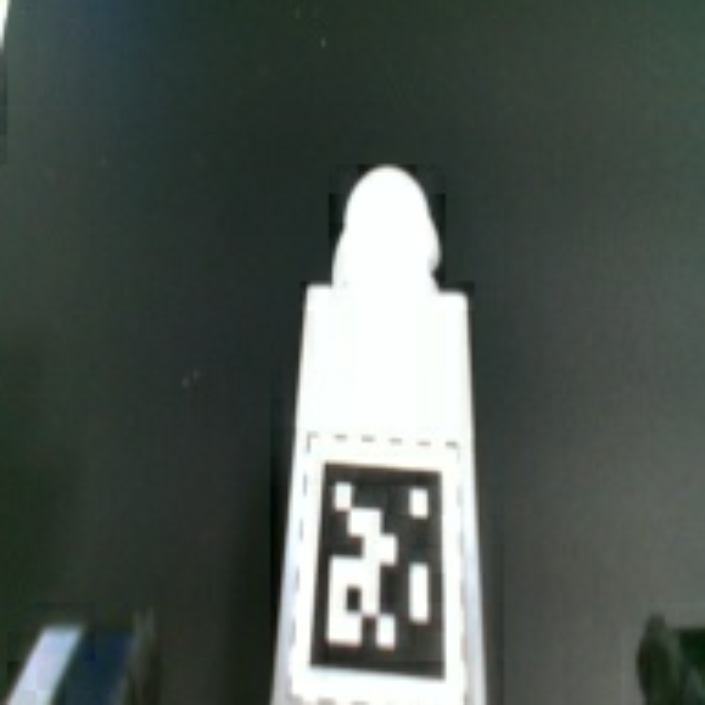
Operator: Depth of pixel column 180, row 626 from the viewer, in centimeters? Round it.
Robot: 12 cm.
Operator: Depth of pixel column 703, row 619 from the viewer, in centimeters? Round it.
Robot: 12 cm.
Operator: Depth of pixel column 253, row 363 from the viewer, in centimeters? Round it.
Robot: 14 cm.
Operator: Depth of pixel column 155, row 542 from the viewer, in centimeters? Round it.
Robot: 13 cm.
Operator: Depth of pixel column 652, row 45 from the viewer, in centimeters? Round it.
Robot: 18 cm.
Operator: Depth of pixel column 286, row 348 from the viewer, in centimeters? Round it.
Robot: 14 cm.
